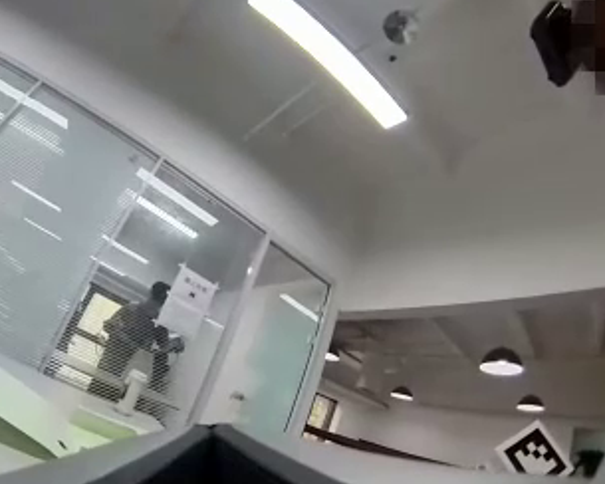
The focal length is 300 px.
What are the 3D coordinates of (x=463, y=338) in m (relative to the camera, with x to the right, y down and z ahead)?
(3.035, 1.665, 5.425)

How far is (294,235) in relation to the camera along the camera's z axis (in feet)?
9.140

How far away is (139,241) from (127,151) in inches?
26.31

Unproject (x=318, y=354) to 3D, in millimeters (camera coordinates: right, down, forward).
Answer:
(177, 1010, 2681)

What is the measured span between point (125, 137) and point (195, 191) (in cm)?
65.0

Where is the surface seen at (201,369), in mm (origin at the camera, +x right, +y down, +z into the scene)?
(-668, 899, 1879)

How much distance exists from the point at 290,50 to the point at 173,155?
4.296ft

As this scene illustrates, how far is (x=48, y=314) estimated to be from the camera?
1251mm

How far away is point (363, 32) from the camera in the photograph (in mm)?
2194

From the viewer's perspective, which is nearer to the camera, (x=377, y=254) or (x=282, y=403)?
(x=282, y=403)

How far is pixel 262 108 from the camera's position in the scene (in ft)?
9.082

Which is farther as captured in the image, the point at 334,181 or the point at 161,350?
the point at 334,181

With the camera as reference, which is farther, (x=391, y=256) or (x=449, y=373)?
(x=449, y=373)

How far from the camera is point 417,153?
3012mm

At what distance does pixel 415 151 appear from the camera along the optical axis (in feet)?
9.867

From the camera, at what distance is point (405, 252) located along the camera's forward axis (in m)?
2.885

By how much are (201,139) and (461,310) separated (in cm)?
243.5

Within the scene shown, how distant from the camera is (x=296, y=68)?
8.096 feet

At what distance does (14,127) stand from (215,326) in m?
1.972

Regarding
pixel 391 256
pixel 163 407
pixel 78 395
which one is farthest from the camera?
pixel 391 256

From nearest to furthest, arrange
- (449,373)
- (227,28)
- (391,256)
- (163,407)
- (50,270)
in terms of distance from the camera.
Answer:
(50,270), (163,407), (227,28), (391,256), (449,373)

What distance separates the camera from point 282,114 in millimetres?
2714

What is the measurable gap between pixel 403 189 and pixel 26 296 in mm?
3469
